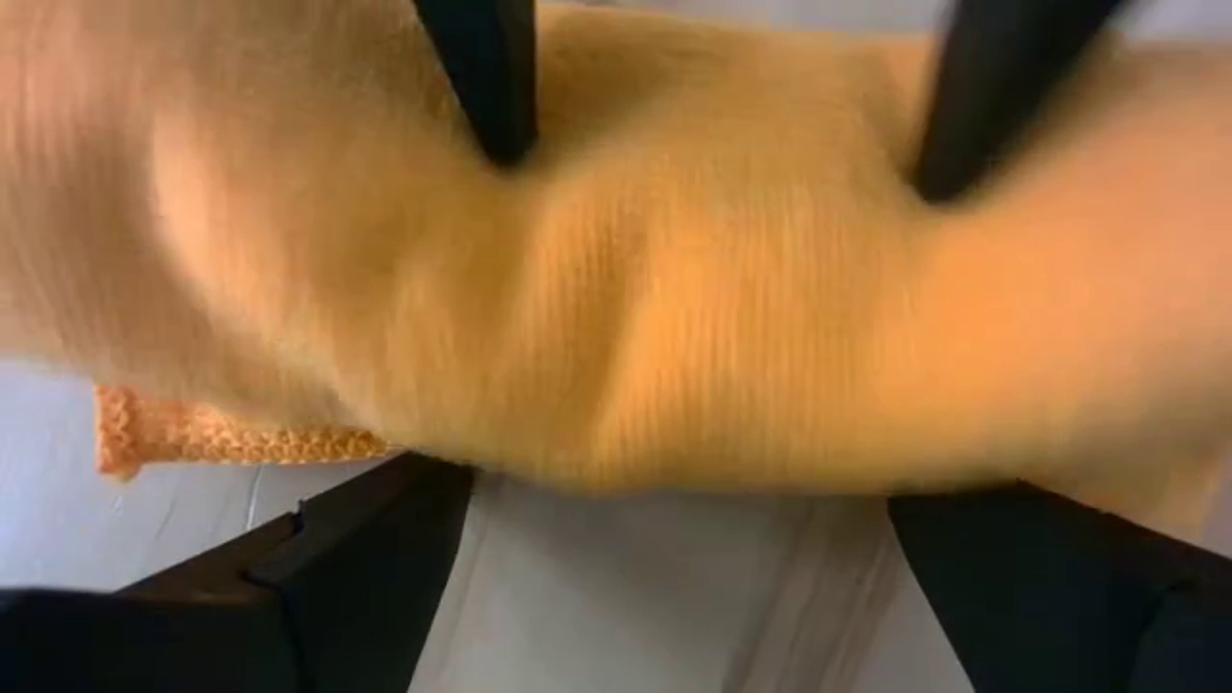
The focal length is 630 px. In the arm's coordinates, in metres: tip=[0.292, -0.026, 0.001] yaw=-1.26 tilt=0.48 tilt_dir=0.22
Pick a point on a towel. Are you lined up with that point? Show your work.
Towel: at (682, 308)
Where the gripper would land: (678, 461)
Gap right in the image ≈ -0.004 m
Gap up in the image ≈ 0.019 m
Image right, in the arm's axes = (cos(yaw), sin(yaw)) = (cos(-1.26), sin(-1.26)) = (0.306, -0.952)
Image up, in the arm's axes = (-sin(yaw), cos(yaw)) = (0.952, 0.306)
Move = gap right × image right + gap up × image up = -0.004 × (0.306, -0.952) + 0.019 × (0.952, 0.306) = (0.017, 0.010) m
New position = tip + move = (0.292, -0.026) + (0.017, 0.010) = (0.309, -0.016) m
Length of the move = √(0.017² + 0.010²) = 0.01972 m
Lined up (within 0.02 m)? 0.01972 < 0.02, so yes
